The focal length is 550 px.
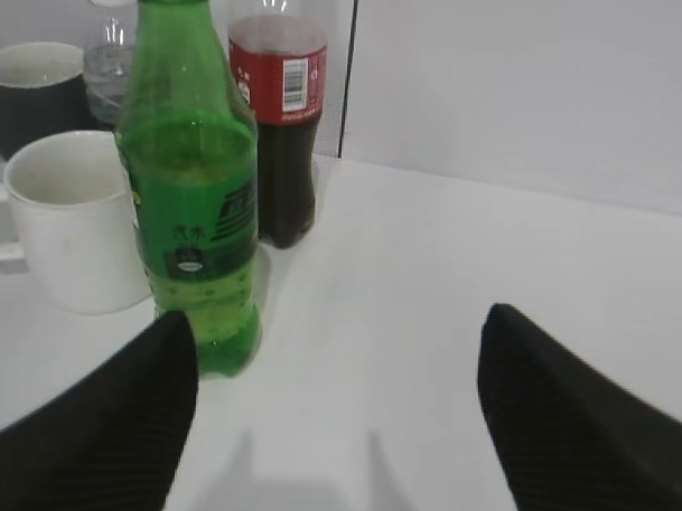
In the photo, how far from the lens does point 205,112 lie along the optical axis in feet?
0.655

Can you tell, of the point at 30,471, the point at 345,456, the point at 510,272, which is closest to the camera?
the point at 30,471

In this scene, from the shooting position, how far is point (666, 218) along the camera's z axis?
1.433 ft

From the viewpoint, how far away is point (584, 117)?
0.407m

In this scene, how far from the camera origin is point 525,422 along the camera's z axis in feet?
0.318

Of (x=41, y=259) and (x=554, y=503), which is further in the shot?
(x=41, y=259)

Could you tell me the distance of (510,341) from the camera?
4.06 inches

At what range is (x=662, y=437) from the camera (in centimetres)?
7.1

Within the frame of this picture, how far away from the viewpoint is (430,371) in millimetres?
313

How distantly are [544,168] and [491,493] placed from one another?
0.883ft

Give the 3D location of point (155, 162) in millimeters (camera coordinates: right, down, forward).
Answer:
(-67, -33, 197)

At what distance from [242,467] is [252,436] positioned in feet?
0.053

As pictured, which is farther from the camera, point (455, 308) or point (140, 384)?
point (455, 308)

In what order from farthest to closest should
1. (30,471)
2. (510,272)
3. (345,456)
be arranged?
(510,272) → (345,456) → (30,471)

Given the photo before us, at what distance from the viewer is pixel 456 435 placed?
28.4 centimetres

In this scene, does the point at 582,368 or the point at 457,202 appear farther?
the point at 457,202

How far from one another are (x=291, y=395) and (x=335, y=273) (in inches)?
3.80

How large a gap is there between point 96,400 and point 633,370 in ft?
1.047

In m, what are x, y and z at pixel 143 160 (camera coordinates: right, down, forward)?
(-0.071, -0.034, 0.198)

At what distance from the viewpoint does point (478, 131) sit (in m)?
0.430

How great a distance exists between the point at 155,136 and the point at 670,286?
1.146ft

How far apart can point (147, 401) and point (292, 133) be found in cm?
25.1

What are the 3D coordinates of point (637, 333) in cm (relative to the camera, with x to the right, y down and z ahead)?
(18.4, 4.9, 34.4)
